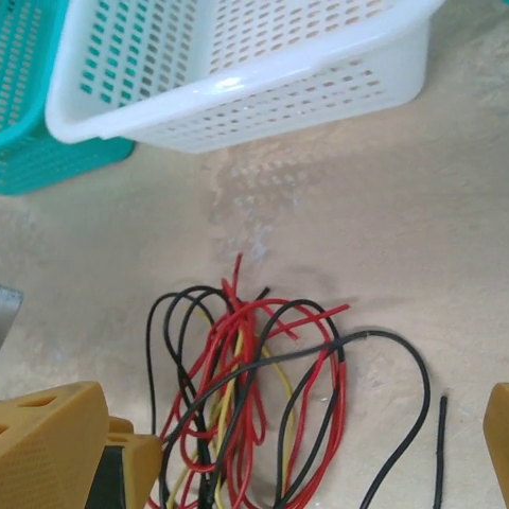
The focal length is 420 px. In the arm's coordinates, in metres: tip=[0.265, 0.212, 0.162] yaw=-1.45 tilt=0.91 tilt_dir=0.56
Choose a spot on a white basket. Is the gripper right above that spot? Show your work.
White basket: pixel (178, 74)
Going straight down, the gripper lands at: (432, 399)
Gap right in the picture ≈ -0.175 m
Gap up in the picture ≈ 0.256 m
Picture right, in the arm's axes = (cos(yaw), sin(yaw)) = (cos(-1.45), sin(-1.45)) = (0.121, -0.993)
Picture up, in the arm's axes = (-sin(yaw), cos(yaw)) = (0.993, 0.121)
Move = gap right × picture right + gap up × picture up = -0.175 × (0.121, -0.993) + 0.256 × (0.993, 0.121) = (0.233, 0.205) m
Target = tip + move = (0.265, 0.212) + (0.233, 0.205) = (0.498, 0.417) m
Length of the move = √(0.233² + 0.205²) = 0.310 m
Lined up (within 0.02 m)? 0.310 ≥ 0.02, so no
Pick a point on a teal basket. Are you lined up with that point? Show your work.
Teal basket: pixel (9, 154)
Going straight down, the gripper lands at: (432, 399)
Gap right in the picture ≈ -0.292 m
Gap up in the picture ≈ 0.183 m
Picture right, in the arm's axes = (cos(yaw), sin(yaw)) = (cos(-1.45), sin(-1.45)) = (0.121, -0.993)
Picture up, in the arm's axes = (-sin(yaw), cos(yaw)) = (0.993, 0.121)
Move = gap right × picture right + gap up × picture up = -0.292 × (0.121, -0.993) + 0.183 × (0.993, 0.121) = (0.146, 0.312) m
Target = tip + move = (0.265, 0.212) + (0.146, 0.312) = (0.411, 0.524) m
Length of the move = √(0.146² + 0.312²) = 0.344 m
Lined up (within 0.02 m)? 0.344 ≥ 0.02, so no
